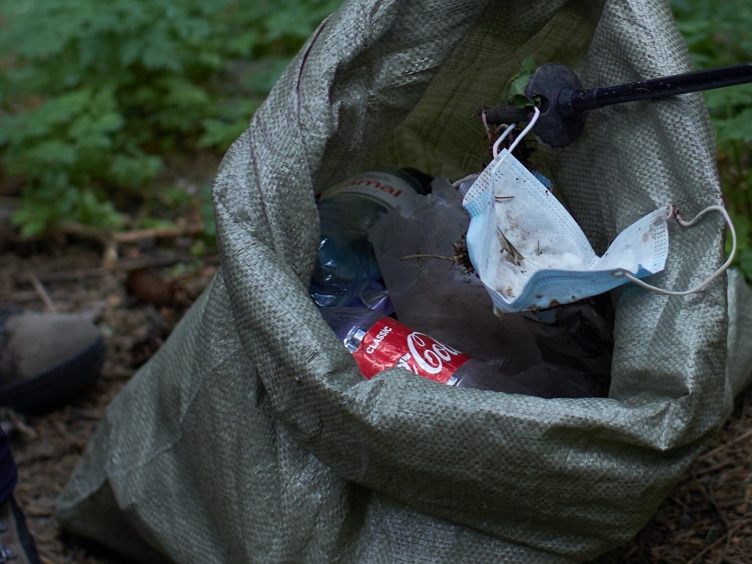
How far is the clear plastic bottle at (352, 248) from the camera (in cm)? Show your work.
Edges: (385, 170), (325, 307)
Physical size ≈ 9.7 cm
Size in pixels = sqrt((385 - 325)^2 + (307 - 170)^2) = 150 px
Focal length ≈ 3240 px
Depth = focal length * physical size / size in pixels = 3240 * 9.7 / 150 = 209.5 cm
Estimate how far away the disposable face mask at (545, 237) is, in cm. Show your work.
Edges: (466, 234), (735, 234)
Physical size ≈ 16.7 cm
Size in pixels = 735 - 466 = 269 px
Depth = focal length * physical size / size in pixels = 3240 * 16.7 / 269 = 201.1 cm
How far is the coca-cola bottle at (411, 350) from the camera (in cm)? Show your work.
Edges: (338, 308), (516, 393)
Physical size ≈ 12.3 cm
Size in pixels = sqrt((516 - 338)^2 + (393 - 308)^2) = 197 px
Depth = focal length * physical size / size in pixels = 3240 * 12.3 / 197 = 202.3 cm
